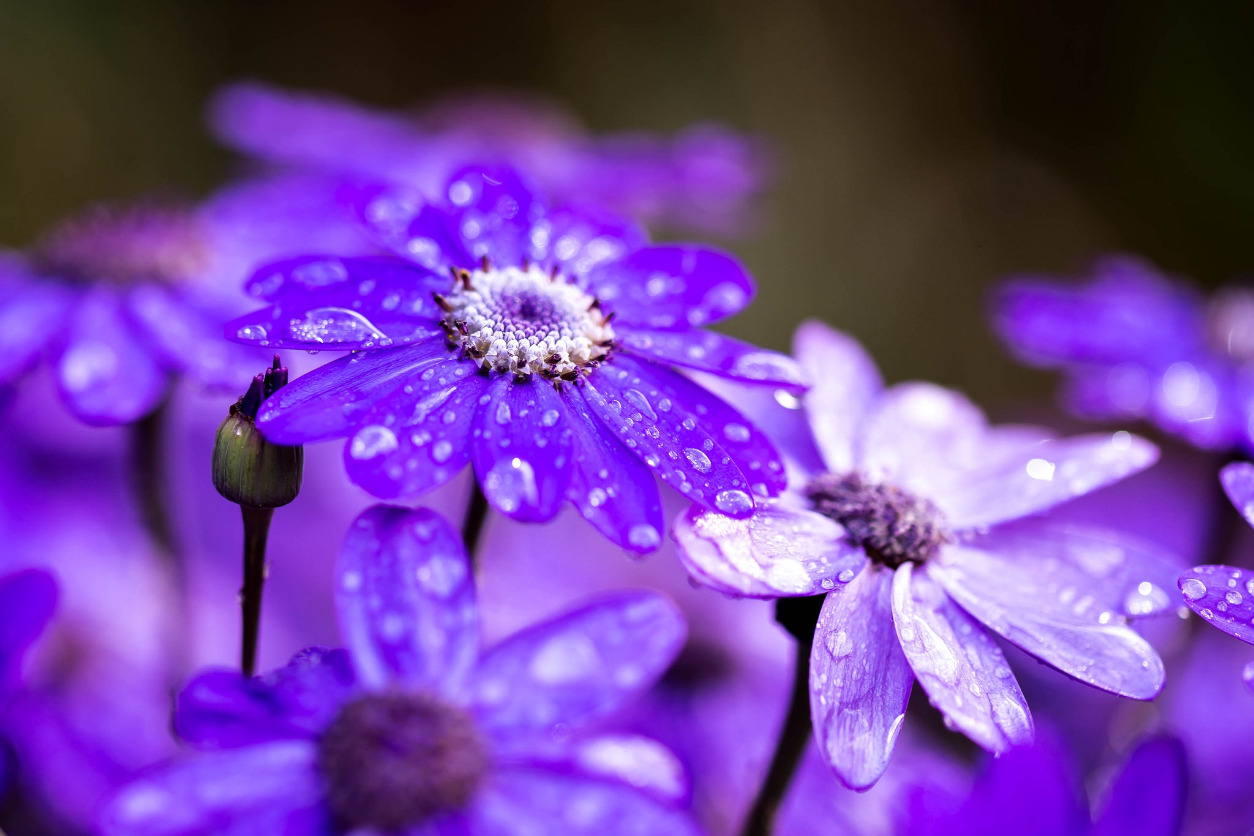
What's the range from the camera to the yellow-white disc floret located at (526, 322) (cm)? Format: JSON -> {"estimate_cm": 11}
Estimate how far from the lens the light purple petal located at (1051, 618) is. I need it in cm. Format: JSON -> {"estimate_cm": 11}
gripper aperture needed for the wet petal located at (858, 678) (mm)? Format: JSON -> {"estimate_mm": 6}
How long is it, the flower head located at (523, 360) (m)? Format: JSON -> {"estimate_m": 0.04}
